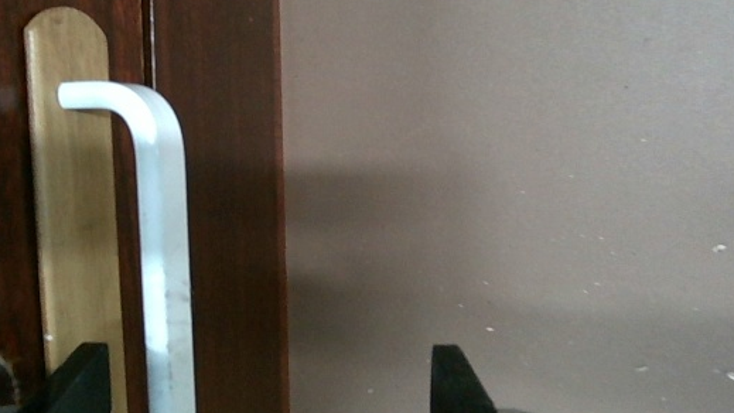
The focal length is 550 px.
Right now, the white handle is 8.5cm from the gripper tips.
